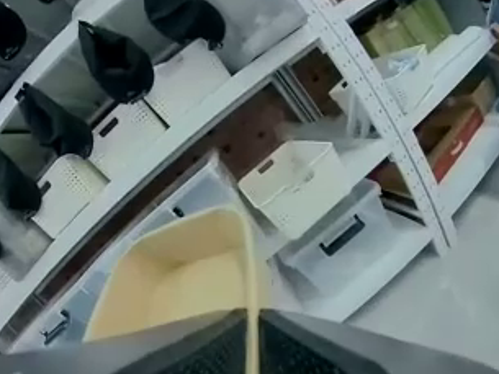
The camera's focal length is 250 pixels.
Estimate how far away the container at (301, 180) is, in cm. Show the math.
Physical span: about 23.4 cm
Edge pixels: (264, 214), (334, 150)
Span in the image = sqrt((334 - 264)^2 + (214 - 150)^2) = 95 px
Distance from the camera = focal length * physical span / span in the image = 250 * 23.4 / 95 = 61.6 cm
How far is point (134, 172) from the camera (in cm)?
63.0
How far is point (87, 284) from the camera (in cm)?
55.3
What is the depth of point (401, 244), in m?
0.873
